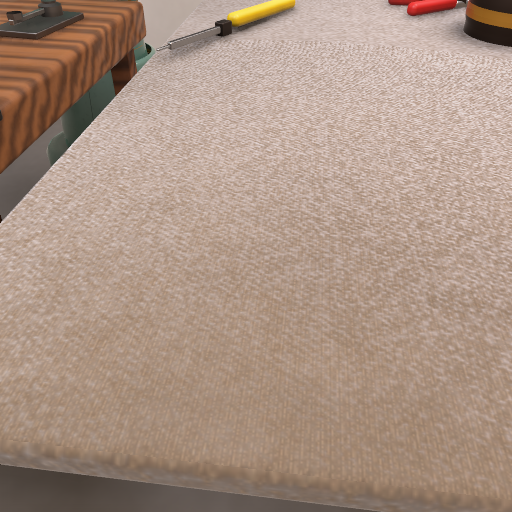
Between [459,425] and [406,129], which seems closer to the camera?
[459,425]

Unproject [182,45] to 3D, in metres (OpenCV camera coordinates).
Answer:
(-0.123, -0.352, 0.785)

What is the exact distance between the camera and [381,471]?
249 millimetres

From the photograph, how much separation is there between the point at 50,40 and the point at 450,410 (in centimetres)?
88.4

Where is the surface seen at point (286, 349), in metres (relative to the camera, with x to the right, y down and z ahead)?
(0.020, 0.062, 0.311)

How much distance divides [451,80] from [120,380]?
25.72 inches

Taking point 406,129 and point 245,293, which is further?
point 406,129

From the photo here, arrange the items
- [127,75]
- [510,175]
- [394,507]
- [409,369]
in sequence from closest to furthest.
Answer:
[394,507] < [409,369] < [510,175] < [127,75]

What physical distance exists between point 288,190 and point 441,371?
0.757 feet

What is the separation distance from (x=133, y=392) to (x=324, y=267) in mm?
174

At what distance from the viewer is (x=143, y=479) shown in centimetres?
26.3

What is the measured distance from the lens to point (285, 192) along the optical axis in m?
0.46

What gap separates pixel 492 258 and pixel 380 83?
39.9 cm

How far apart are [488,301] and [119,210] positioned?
0.32 meters

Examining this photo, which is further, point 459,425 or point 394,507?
point 459,425

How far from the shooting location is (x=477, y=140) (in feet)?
1.81

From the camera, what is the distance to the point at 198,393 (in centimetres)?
28.5

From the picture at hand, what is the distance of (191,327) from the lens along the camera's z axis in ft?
1.07

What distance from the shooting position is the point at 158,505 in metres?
0.94

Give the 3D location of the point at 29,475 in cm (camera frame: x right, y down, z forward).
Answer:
(-47.4, 45.9, 98.4)

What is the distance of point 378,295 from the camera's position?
351mm

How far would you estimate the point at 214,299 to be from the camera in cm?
34.6

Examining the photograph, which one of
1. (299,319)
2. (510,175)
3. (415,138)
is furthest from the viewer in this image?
(415,138)
